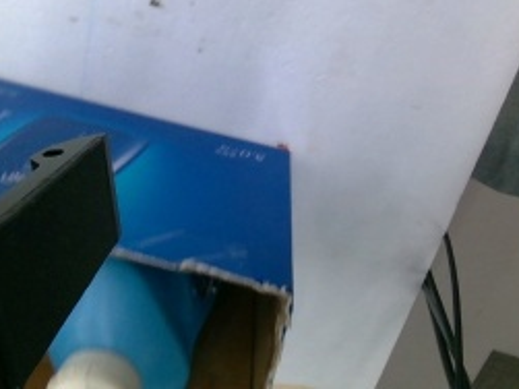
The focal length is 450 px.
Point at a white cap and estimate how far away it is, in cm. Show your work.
Position in the image: (96, 369)
Edges: (60, 369), (135, 369)
Apparent size = 135 − 60 = 75 px
Actual size ≈ 2.8 cm
Distance = focal length × actual size ÷ apparent size = 450 × 2.8 ÷ 75 = 16.8 cm
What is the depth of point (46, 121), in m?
0.271
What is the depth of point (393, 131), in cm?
33.6
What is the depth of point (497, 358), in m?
1.247
